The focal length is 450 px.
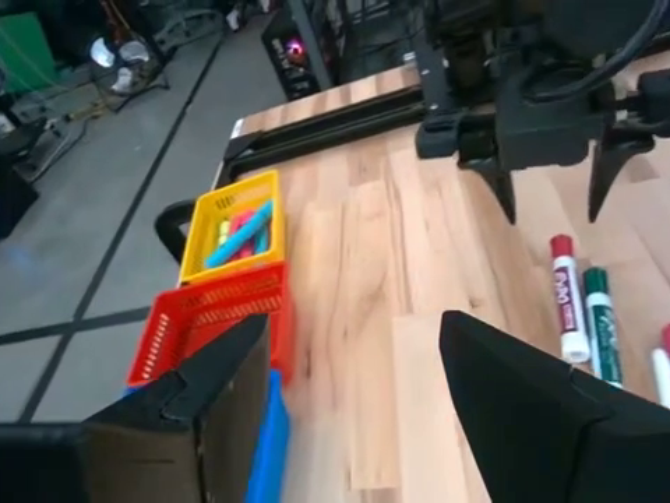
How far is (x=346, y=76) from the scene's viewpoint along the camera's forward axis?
6.896ft

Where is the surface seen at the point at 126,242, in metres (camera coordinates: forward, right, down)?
(2.362, -1.112, -0.048)

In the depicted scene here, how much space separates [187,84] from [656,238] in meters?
3.919

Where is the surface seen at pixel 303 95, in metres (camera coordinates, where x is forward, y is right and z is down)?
(2.425, -0.170, -0.834)

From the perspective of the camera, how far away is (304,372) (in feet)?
1.354

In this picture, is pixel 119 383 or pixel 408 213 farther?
pixel 119 383

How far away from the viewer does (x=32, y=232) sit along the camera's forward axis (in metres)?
2.850

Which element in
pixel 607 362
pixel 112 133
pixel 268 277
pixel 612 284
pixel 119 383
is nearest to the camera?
pixel 607 362

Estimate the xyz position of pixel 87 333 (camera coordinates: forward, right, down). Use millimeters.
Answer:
(1942, -1094, 361)

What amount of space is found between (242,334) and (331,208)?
482 mm

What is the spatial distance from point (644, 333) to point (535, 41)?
0.223 meters

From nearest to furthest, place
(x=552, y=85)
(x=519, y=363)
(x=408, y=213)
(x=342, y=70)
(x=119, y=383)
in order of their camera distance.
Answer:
(x=519, y=363), (x=552, y=85), (x=408, y=213), (x=119, y=383), (x=342, y=70)

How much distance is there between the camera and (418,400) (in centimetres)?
35.9

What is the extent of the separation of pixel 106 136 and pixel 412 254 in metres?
3.783

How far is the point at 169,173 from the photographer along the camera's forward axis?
2735 mm

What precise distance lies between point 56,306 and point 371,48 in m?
2.081

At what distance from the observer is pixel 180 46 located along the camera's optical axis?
4.650 m

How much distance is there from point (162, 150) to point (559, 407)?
3.278m

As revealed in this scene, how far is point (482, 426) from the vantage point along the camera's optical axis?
0.285 feet

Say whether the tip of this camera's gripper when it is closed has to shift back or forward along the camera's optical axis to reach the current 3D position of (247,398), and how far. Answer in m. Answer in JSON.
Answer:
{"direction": "back", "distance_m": 0.028}

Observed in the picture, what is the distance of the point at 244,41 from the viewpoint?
397.9 centimetres

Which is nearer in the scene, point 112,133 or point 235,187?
point 235,187

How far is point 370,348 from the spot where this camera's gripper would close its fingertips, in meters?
0.305

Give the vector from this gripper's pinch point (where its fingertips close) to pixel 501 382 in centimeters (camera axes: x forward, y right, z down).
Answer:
(-3.0, 2.3, 0.3)

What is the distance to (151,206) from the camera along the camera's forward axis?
253.8 cm

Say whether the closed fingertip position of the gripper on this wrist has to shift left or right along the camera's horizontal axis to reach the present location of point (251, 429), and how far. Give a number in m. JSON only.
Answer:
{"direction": "left", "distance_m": 0.022}
